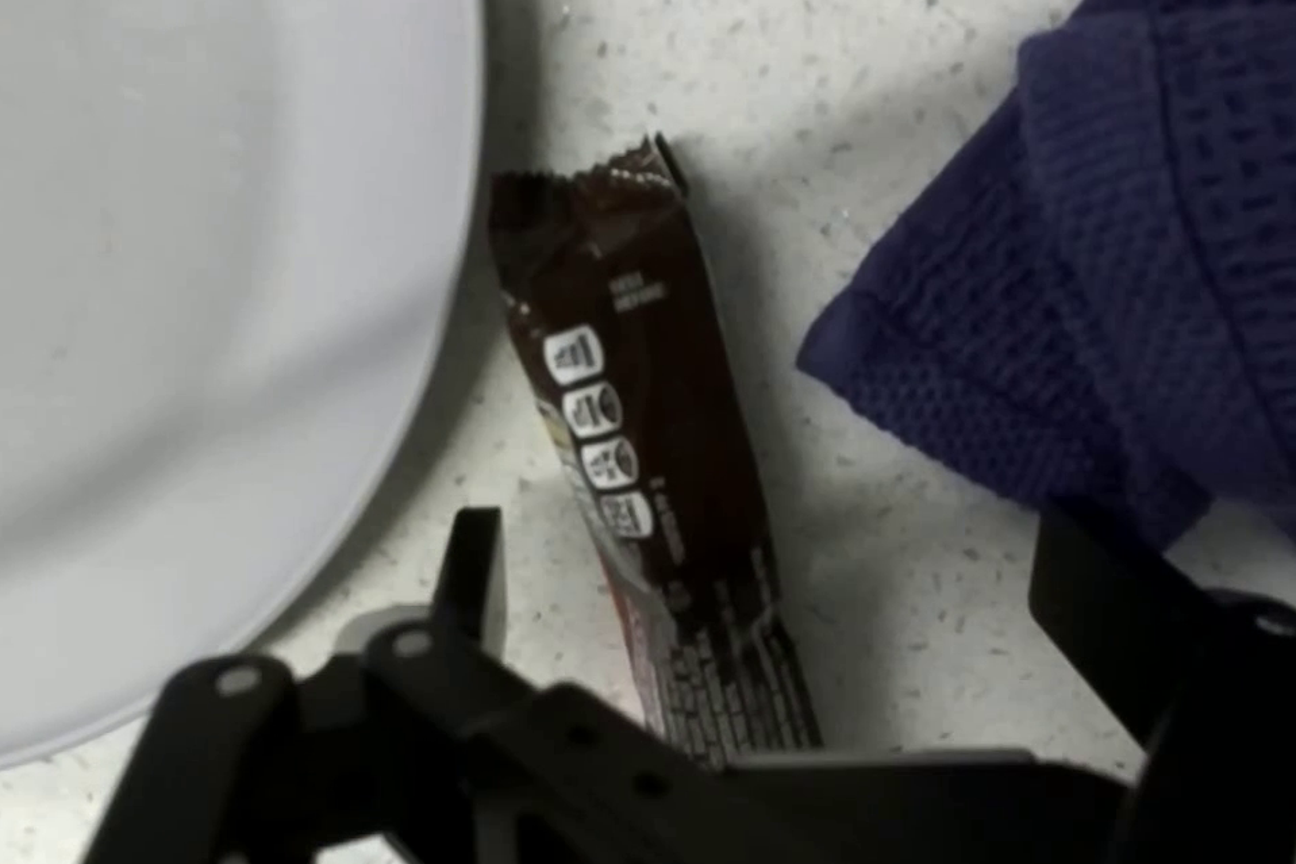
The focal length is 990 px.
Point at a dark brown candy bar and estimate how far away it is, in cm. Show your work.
Pixel: (603, 269)
Opposite edges: (570, 482), (747, 438)
Apparent size = sqrt((747 - 570)^2 + (482 - 438)^2) = 182 px
Actual size: about 2.8 cm
Distance = focal length * actual size / apparent size = 990 * 2.8 / 182 = 15.2 cm
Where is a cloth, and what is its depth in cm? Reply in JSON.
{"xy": [1131, 323], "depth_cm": 13.2}
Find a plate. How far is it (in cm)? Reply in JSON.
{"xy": [92, 168], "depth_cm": 15.8}
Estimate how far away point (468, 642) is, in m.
0.11
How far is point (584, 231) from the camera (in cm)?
14.2
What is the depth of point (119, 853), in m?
0.08
